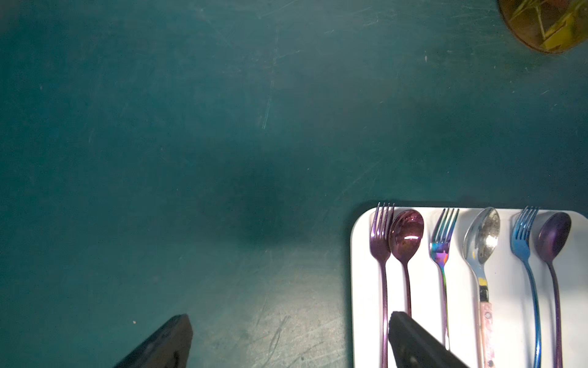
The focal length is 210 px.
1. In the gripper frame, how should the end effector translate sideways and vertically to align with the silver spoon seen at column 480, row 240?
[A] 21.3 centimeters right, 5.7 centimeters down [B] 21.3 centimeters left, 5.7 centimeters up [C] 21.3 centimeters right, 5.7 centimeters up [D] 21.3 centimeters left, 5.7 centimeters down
[A] 21.3 centimeters right, 5.7 centimeters down
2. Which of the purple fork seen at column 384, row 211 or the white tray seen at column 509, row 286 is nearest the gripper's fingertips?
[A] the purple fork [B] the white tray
[A] the purple fork
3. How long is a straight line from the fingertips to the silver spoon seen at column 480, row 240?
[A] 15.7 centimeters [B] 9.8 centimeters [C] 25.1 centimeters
[C] 25.1 centimeters
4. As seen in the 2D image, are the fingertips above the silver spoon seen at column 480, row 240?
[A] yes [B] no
[B] no
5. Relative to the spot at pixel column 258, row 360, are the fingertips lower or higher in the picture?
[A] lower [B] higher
[B] higher
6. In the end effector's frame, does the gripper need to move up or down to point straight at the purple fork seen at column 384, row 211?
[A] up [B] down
[B] down
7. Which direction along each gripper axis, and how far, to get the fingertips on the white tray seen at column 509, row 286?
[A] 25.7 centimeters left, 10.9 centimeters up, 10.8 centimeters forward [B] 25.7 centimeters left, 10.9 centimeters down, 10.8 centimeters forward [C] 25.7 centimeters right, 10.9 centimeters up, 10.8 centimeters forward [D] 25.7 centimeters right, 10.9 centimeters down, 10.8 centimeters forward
[D] 25.7 centimeters right, 10.9 centimeters down, 10.8 centimeters forward
